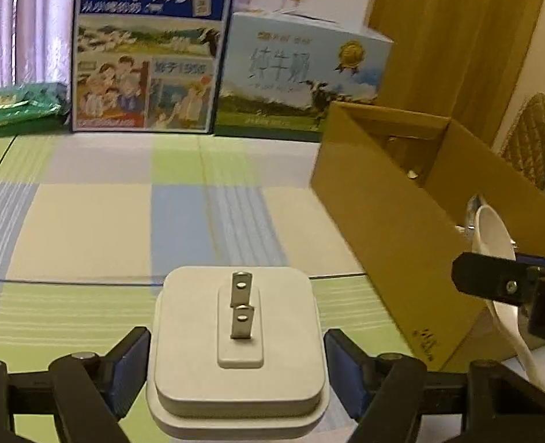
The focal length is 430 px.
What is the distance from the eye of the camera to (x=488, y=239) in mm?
200

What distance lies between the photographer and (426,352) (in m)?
0.371

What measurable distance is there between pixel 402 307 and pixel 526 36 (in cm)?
91.5

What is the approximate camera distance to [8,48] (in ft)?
4.013

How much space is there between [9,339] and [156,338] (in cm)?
26.0

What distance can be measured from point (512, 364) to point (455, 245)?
0.592 ft

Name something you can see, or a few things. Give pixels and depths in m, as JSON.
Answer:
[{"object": "spoon", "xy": [497, 243], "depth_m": 0.201}, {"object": "open cardboard box", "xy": [392, 209], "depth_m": 0.423}, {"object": "white plug adapter", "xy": [236, 354], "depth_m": 0.126}, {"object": "green packet", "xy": [3, 112], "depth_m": 0.532}]

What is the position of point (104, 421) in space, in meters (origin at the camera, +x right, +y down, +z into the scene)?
(-0.030, 0.036, 0.068)

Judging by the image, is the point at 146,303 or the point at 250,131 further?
the point at 250,131

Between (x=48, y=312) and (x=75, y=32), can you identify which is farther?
(x=75, y=32)

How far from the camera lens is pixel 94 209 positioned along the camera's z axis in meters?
0.469

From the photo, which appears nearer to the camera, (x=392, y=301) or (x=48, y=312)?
(x=48, y=312)

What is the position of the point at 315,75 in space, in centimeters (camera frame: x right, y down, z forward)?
(7.1, -23.3, 66.0)

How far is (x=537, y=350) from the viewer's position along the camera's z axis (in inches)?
16.55

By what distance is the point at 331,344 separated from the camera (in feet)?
0.436

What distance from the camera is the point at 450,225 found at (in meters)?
0.343

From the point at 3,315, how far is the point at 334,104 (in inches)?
17.63

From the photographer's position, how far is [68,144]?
0.574 meters
